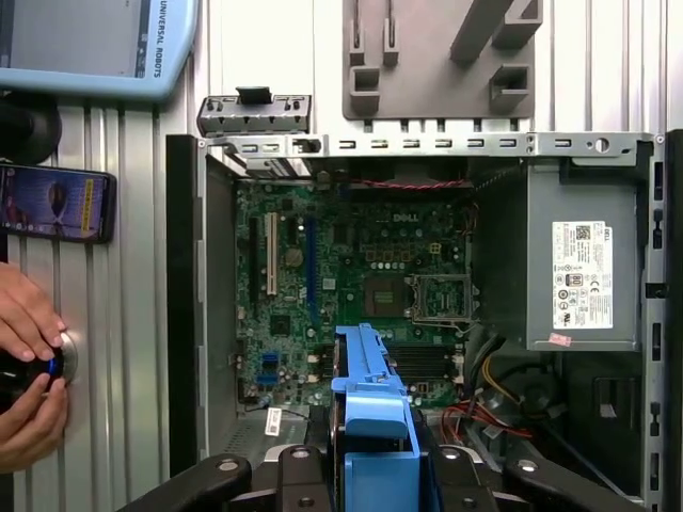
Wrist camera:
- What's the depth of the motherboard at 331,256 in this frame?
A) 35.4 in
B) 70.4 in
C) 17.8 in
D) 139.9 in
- C)
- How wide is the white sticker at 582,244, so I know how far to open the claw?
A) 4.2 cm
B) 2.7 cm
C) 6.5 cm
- A)
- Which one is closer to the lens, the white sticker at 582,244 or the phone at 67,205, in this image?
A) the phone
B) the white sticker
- B)
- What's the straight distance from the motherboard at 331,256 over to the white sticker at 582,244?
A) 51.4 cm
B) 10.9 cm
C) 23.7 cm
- C)
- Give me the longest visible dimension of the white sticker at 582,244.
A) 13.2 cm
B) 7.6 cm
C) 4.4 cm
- B)
